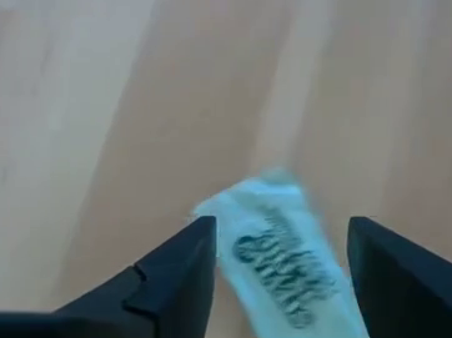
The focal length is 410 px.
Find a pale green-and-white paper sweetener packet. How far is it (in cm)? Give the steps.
Location: (281, 270)
Endpoints: (239, 297), (331, 250)
Apparent span = sqrt((331 - 239)^2 + (297 - 250)^2) = 103 px
Physical span: about 3.2 cm
Depth = focal length * physical span / apparent span = 410 * 3.2 / 103 = 12.7 cm
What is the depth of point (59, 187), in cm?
13.3
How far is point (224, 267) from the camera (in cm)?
12.6
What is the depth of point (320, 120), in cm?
13.3
